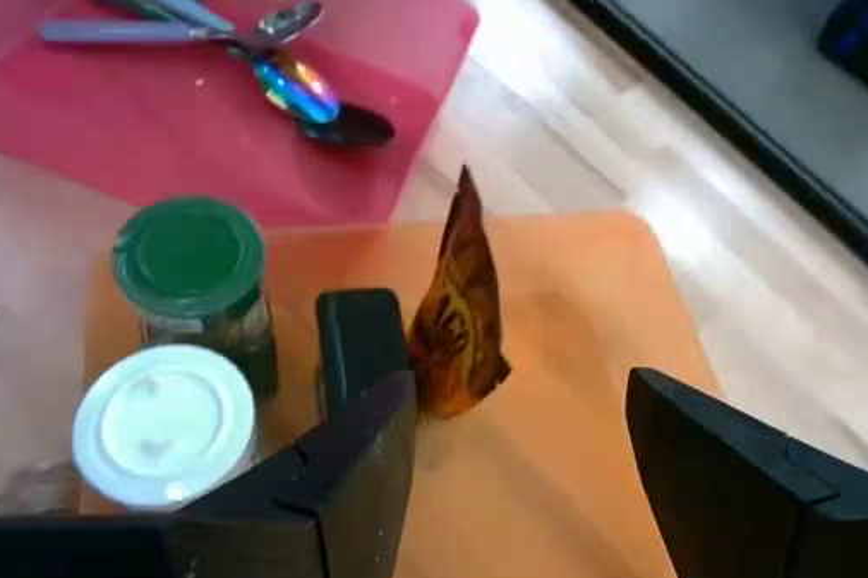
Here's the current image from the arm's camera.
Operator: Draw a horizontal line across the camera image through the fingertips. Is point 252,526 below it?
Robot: yes
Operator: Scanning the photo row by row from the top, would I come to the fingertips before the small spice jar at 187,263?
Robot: no
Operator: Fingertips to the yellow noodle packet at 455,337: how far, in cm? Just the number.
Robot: 11.5
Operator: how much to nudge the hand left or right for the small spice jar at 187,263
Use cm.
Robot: left by 10.3
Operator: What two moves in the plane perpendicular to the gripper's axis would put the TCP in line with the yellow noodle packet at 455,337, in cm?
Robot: left by 2.2 and down by 3.4
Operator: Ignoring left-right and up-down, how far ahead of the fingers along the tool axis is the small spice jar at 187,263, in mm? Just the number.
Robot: 71
